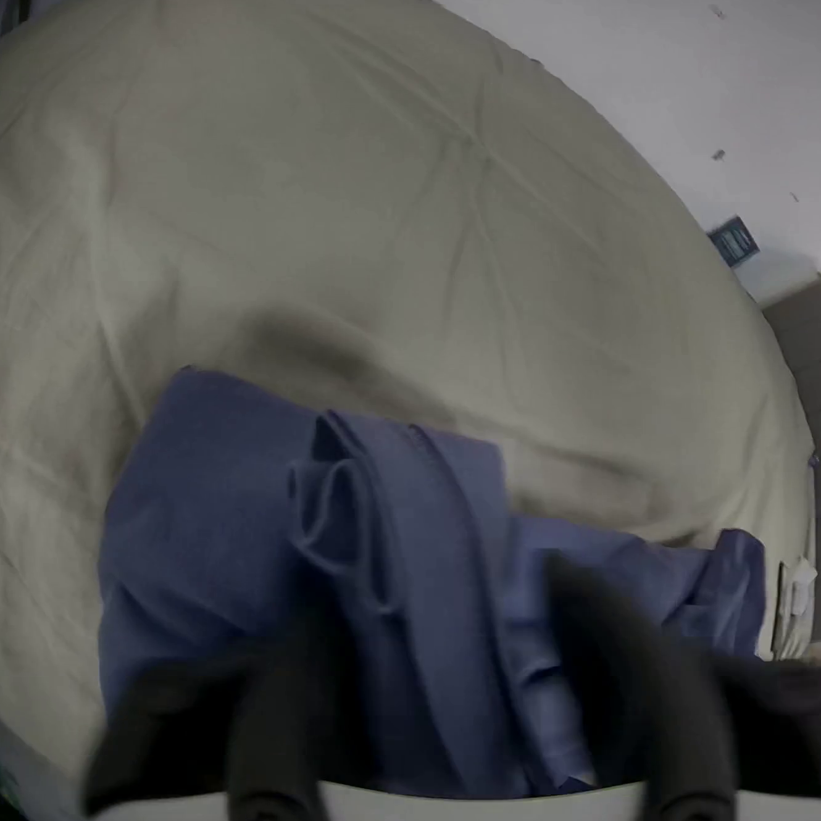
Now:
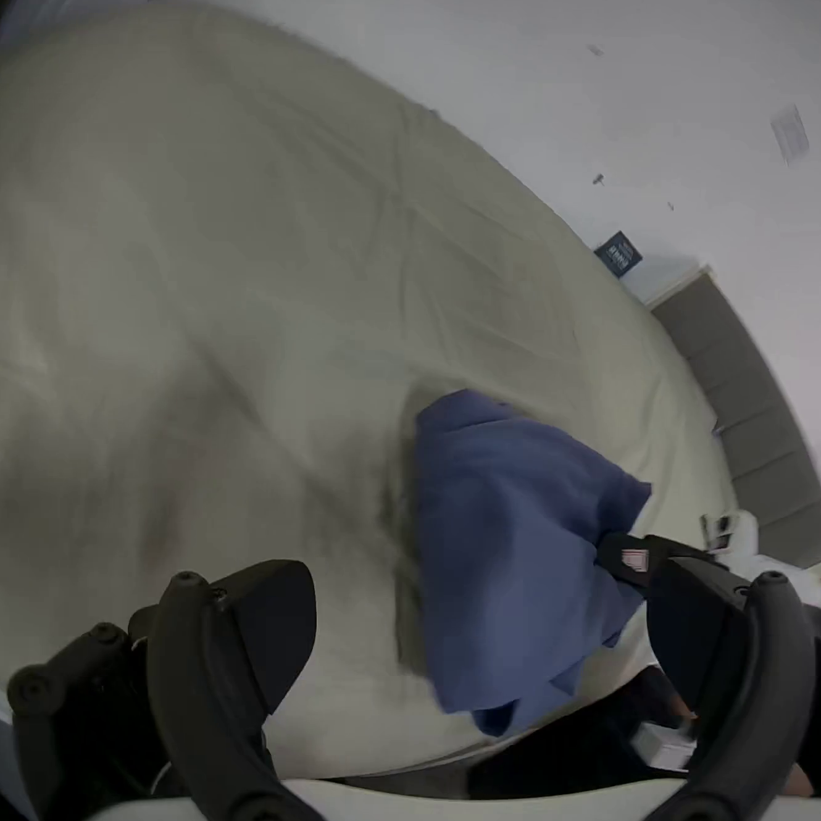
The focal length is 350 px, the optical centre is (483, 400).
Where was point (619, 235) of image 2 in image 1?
[736, 220]
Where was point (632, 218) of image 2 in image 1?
[751, 204]
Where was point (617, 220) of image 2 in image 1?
[736, 203]
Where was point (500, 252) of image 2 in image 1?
[603, 223]
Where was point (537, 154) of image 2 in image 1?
[651, 119]
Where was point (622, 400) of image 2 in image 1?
[728, 427]
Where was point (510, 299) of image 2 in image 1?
[612, 287]
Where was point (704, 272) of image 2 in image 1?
out of view
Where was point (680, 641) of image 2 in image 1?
on the gripper
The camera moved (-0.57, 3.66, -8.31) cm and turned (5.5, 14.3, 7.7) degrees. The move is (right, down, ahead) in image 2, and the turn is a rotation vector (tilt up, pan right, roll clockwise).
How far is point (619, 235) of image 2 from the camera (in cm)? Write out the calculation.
In image 1: (736, 220)
Lens distortion: too large to triangulate
Depth ~ 116.5 cm
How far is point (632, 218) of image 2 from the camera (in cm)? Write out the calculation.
In image 1: (751, 204)
Lens distortion: too large to triangulate
Depth ~ 110.5 cm
